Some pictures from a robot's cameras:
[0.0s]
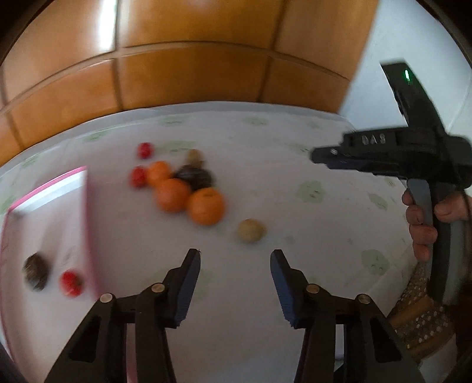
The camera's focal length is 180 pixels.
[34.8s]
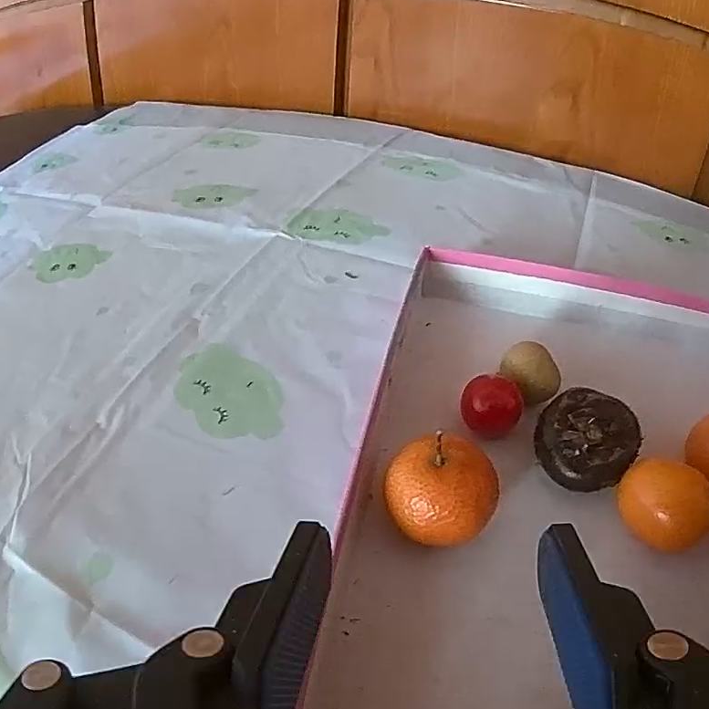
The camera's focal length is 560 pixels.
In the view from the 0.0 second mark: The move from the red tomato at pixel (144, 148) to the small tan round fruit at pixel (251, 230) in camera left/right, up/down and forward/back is 15.5 cm to the right, 11.4 cm down and 5.1 cm back.
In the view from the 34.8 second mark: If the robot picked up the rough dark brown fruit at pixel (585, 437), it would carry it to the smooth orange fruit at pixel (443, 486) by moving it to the left in the frame.
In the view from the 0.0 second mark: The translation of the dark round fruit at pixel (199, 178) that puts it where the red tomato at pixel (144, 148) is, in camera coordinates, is 9.5 cm to the left, 5.6 cm up and 3.6 cm forward.
